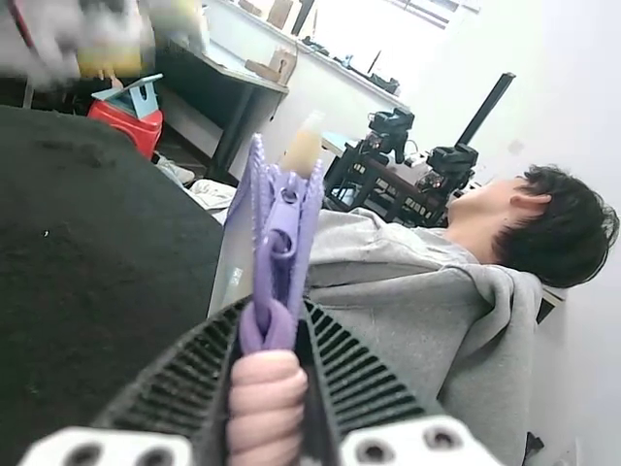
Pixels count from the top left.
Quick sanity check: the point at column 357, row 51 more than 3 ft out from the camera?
Yes.
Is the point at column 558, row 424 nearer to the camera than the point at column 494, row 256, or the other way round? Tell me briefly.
the point at column 494, row 256
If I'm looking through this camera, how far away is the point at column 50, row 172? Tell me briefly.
That's 1.8 ft.
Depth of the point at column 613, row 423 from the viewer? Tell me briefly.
The depth is 4.4 ft.
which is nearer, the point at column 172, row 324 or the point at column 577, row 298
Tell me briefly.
The point at column 172, row 324 is closer to the camera.
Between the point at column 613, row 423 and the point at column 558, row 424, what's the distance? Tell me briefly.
Roughly 0.7 ft.
